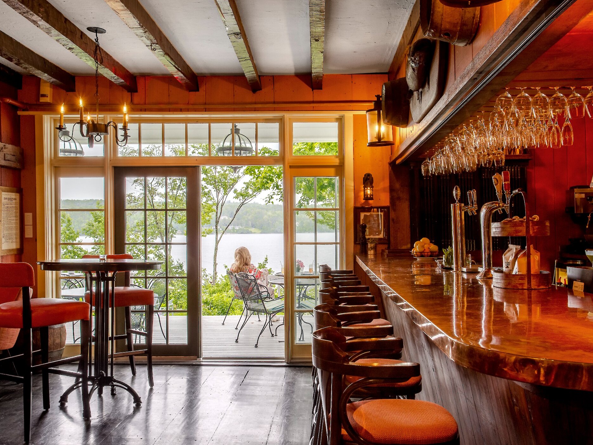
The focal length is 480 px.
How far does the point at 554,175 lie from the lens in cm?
482

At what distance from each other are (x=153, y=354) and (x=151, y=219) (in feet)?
4.61

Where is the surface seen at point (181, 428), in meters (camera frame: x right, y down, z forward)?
(-0.76, 1.36, 3.19)

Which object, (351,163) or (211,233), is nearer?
(351,163)

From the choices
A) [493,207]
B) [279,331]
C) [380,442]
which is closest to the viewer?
[380,442]

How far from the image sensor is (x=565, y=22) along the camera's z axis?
147 centimetres

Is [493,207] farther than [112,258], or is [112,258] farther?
[112,258]

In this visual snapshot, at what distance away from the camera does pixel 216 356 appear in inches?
205

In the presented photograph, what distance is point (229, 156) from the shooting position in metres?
4.98

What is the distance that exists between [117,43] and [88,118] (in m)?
0.86

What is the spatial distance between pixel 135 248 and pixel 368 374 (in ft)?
13.9

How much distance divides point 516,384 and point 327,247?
12.4 feet

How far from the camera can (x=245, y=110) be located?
197 inches

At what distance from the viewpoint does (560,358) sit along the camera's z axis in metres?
0.91

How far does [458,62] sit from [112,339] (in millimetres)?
3414

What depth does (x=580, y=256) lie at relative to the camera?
4.59 metres

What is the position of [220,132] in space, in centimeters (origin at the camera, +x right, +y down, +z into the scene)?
(-82, -97, 522)

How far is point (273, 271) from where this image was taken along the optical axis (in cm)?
972

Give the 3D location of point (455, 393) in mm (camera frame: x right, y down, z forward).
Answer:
(643, 692, 1929)

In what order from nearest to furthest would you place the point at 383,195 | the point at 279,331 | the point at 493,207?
the point at 493,207
the point at 383,195
the point at 279,331

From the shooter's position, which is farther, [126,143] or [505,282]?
[126,143]

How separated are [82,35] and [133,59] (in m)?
0.66

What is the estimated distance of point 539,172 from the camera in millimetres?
4835
